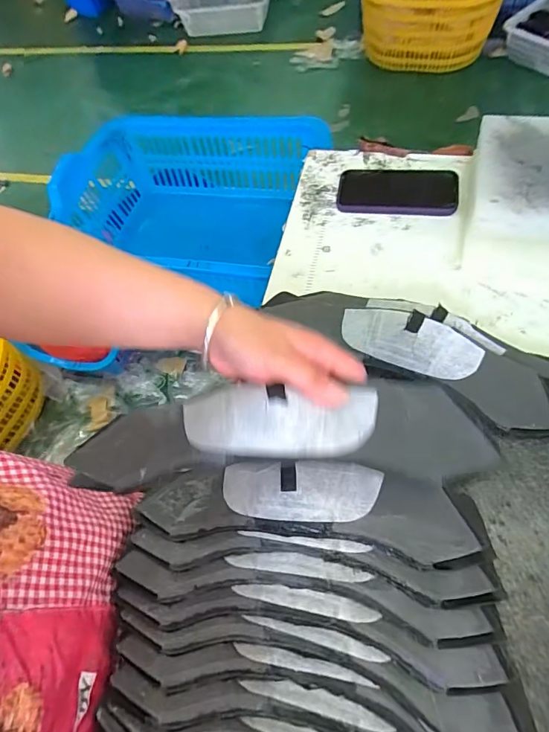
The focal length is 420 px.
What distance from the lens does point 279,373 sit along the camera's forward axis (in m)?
0.32

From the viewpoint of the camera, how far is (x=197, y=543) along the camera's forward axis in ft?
1.27

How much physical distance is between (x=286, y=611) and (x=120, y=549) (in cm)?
17.8

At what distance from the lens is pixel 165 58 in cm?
200.6

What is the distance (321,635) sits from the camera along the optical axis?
0.32 m

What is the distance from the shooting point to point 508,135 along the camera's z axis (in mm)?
536

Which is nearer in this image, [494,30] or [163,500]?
[163,500]

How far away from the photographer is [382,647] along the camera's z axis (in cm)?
32.7

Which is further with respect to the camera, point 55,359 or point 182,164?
point 55,359

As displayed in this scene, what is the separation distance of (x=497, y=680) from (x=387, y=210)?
1.667 feet

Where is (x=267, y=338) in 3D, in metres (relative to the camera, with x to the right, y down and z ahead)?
(-0.005, -0.021, 0.316)

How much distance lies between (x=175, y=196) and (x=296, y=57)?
113.1 cm

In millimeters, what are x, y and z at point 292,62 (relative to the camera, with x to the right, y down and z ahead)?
(74, -1227, 1710)

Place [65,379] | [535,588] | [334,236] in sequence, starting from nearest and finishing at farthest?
[535,588]
[334,236]
[65,379]

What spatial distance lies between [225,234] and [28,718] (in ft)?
3.06

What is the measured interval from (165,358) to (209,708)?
3.464 ft

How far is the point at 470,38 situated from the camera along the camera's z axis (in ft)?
4.64

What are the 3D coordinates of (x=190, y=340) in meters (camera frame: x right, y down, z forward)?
(-0.065, -0.020, 0.332)

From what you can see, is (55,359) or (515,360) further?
(55,359)

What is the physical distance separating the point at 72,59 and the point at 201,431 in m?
2.62

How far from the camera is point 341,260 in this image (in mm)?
553

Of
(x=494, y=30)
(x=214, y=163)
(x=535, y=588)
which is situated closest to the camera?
(x=535, y=588)

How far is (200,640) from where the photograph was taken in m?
0.35
